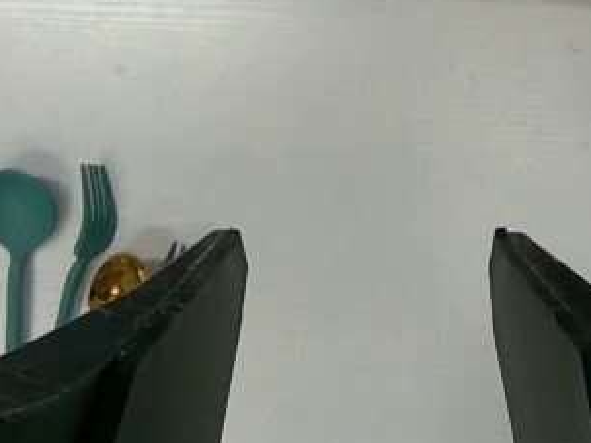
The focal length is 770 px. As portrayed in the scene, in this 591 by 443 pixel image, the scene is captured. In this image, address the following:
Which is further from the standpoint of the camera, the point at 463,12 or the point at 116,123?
the point at 116,123

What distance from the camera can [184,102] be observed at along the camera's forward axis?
15.69 inches

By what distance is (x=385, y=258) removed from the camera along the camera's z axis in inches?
15.54

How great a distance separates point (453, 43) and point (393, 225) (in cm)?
9.7

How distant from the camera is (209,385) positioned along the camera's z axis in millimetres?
125

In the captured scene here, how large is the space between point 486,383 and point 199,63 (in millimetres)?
220

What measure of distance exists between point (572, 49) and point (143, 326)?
332 millimetres

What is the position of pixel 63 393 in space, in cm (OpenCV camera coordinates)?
(-2.1, 1.6, 7.4)

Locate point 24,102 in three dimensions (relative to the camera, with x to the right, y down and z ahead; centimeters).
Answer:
(-14.0, -6.2, 40.8)

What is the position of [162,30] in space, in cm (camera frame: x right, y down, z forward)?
(-6.8, -9.9, 39.6)

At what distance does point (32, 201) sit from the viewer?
398 millimetres

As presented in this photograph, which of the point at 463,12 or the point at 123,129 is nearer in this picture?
the point at 463,12

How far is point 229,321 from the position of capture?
0.457ft

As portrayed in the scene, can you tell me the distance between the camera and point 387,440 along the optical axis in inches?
15.93

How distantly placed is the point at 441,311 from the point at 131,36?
213mm

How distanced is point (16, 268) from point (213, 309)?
312 mm

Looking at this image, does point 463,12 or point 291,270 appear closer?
point 463,12

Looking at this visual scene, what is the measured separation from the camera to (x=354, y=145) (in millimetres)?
391

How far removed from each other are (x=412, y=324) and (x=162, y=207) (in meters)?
0.142

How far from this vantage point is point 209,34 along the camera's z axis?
0.393 m

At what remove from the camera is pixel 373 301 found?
0.398m
